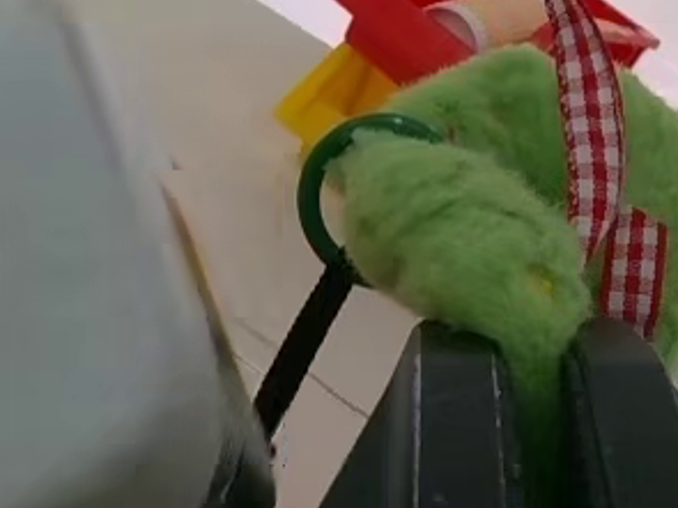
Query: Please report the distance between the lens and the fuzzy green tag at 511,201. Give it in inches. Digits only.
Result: 3.6
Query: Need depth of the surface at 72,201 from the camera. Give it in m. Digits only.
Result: 0.074
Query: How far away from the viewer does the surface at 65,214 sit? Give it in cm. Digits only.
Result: 7.4
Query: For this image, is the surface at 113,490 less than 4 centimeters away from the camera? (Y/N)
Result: N
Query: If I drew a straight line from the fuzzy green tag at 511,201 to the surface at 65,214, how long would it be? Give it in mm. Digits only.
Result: 43
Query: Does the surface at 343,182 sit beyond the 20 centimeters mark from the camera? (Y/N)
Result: N
